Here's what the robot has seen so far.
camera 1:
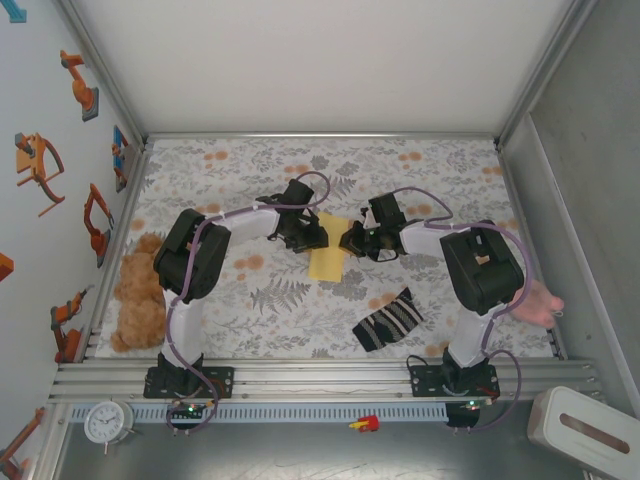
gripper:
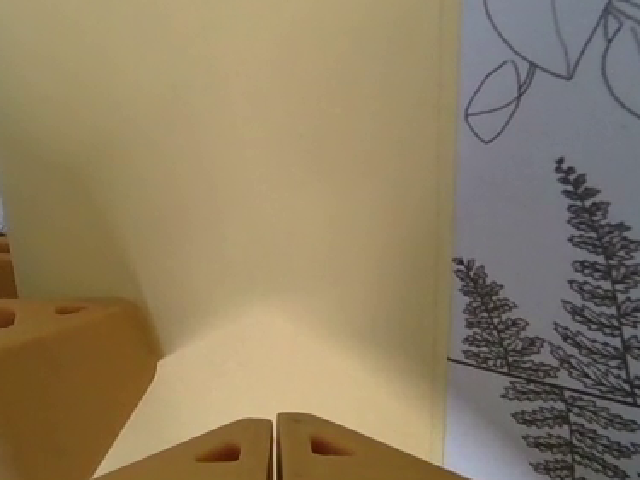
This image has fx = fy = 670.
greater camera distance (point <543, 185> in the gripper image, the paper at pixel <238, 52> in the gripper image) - The paper at pixel <238, 52> in the gripper image
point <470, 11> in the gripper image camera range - 7.9 cm
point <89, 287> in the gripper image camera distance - 13.5 cm
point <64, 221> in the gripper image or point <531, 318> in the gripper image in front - Point <531, 318> in the gripper image
